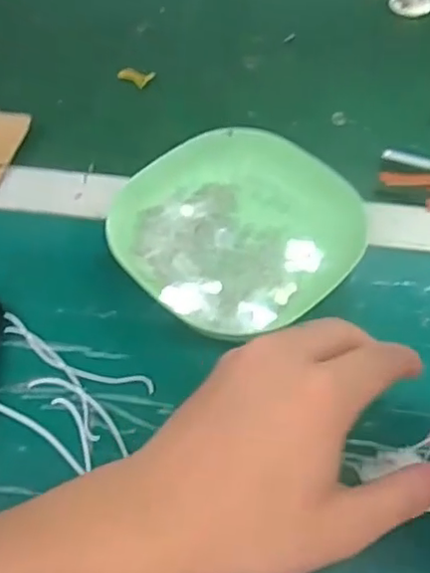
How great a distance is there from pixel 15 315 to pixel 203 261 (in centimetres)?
11.6

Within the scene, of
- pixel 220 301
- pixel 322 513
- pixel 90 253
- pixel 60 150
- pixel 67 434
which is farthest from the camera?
pixel 60 150

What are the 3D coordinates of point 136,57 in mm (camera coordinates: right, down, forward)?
(-67, -199, 538)

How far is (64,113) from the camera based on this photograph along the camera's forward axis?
48.6 cm

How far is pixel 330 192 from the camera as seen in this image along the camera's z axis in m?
0.401

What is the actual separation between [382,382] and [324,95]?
32.4 cm

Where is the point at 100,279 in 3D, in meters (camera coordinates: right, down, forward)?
(-0.072, -0.005, 0.394)

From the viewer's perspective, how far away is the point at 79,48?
55.1 centimetres

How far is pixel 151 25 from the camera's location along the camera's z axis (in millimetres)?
566

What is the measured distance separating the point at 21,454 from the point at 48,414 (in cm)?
2.4

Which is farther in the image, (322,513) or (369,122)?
(369,122)

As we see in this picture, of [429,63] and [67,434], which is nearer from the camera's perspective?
[67,434]

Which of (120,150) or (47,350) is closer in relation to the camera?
(47,350)

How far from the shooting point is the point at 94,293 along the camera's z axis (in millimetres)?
388

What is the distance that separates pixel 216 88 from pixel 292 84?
6.5cm

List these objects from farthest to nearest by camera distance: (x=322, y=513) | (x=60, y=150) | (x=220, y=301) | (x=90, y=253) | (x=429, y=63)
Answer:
1. (x=429, y=63)
2. (x=60, y=150)
3. (x=90, y=253)
4. (x=220, y=301)
5. (x=322, y=513)

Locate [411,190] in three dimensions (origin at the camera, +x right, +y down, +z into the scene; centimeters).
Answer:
(13.8, -6.8, 42.8)

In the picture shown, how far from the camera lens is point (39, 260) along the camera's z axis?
15.96 inches

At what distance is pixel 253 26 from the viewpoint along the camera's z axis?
0.562 m

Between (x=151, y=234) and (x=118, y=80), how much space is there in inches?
7.43

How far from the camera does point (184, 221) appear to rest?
1.327 feet

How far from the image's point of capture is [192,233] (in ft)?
1.313

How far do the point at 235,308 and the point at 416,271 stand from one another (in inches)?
4.74
